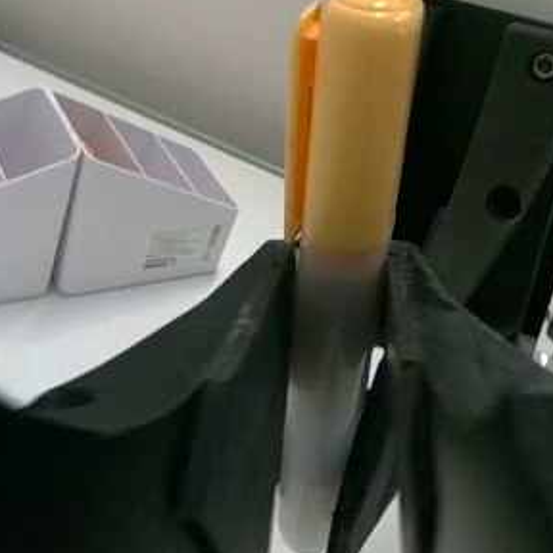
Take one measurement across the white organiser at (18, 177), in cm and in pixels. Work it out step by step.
Actual span ~ 14.9 cm
Opposite edges: (7, 98), (35, 295)
Span in the image = sqrt((35 - 7)**2 + (295 - 98)**2) = 199 px
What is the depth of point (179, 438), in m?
0.067
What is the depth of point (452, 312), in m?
0.103
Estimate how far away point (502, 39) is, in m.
0.175
